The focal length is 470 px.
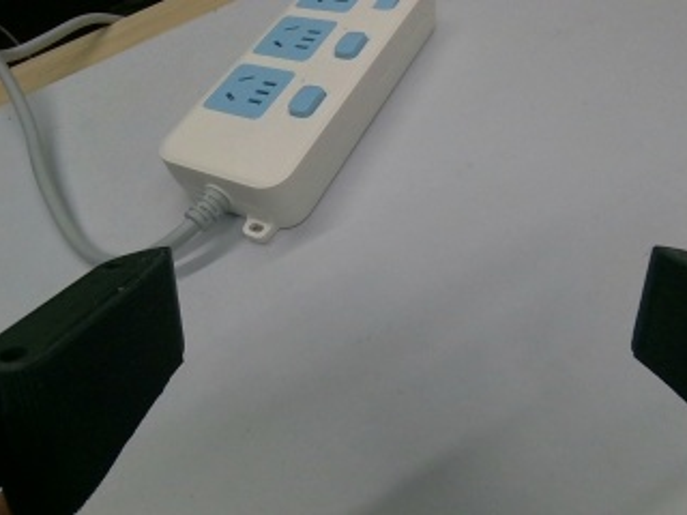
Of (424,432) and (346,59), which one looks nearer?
(424,432)

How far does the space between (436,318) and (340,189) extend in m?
0.078

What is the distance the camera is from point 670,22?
22.8cm

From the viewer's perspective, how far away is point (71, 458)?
0.065 m

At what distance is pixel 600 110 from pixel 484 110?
0.052m

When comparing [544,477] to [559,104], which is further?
[559,104]

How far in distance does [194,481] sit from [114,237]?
12.6cm

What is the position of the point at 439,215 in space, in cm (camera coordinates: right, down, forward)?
(4.0, -1.8, 19.4)

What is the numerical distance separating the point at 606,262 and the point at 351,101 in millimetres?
125

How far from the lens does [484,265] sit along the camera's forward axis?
176 millimetres

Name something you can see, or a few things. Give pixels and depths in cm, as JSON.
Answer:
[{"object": "switches", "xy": [308, 101], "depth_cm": 20.3}]

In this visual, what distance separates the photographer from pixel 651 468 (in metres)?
0.128

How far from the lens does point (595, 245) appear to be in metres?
0.170

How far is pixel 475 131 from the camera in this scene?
215mm

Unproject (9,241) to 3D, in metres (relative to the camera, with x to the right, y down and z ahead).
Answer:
(-0.168, -0.008, 0.245)

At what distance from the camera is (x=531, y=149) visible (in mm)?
202

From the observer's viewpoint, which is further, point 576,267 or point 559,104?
point 559,104

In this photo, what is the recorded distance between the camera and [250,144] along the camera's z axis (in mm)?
200
